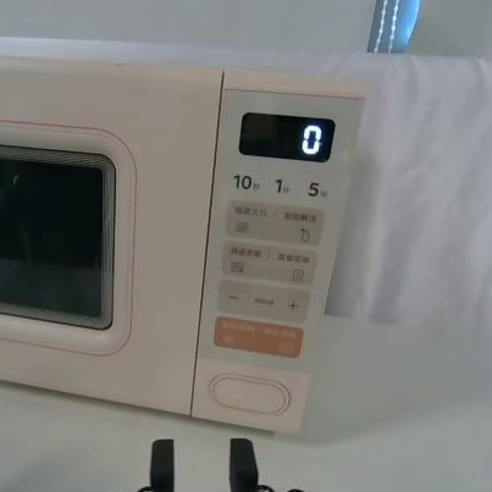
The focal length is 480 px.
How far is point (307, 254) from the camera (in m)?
0.30
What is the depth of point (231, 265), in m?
0.31
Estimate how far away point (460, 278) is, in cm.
61.6
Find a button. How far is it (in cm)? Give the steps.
Pixel: (256, 394)
Endpoints: (210, 386), (290, 401)
Size in the image = √((290 − 210)² + (401 − 386)²) = 81 px
Physical size ≈ 5.8 cm
Distance = focal length × physical size ÷ size in the image = 480 × 5.8 ÷ 81 = 34.4 cm
